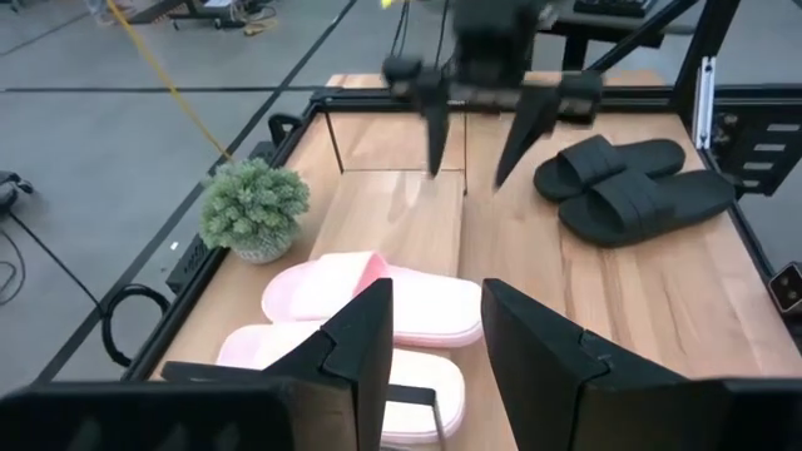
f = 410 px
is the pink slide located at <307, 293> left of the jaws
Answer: Yes
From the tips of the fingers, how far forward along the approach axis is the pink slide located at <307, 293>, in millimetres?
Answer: 288
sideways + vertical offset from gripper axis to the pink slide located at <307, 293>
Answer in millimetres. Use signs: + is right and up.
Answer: -115, -158
